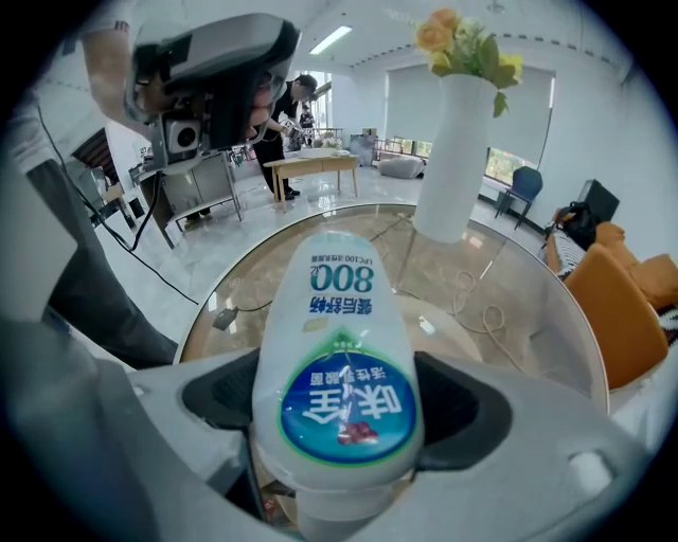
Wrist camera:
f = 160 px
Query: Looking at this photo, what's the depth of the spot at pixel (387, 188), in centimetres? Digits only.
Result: 225.4
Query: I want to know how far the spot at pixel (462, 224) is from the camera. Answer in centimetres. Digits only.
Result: 21.4
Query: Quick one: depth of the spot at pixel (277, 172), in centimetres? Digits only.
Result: 129.1
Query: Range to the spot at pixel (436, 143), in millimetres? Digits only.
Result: 177
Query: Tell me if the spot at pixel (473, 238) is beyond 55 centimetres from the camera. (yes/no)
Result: No.
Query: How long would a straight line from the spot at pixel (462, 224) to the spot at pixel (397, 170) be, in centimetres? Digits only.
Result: 339.3
